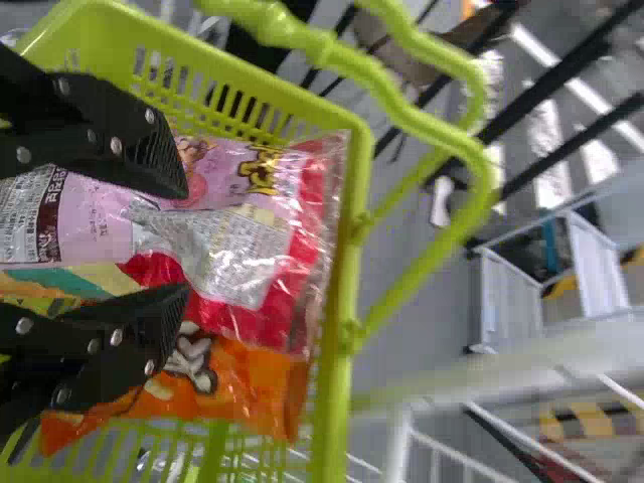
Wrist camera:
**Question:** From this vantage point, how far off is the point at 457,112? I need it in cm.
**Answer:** The camera is 267.1 cm from the point at 457,112.

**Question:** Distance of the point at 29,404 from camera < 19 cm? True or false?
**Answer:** True

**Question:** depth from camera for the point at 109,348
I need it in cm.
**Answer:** It's 12.8 cm away.

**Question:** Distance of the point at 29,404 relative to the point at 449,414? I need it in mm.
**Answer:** roughly 1697 mm

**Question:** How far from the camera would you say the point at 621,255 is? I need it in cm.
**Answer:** I'd estimate 170.3 cm.

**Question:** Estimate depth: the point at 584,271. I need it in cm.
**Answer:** Looks like 143.1 cm.

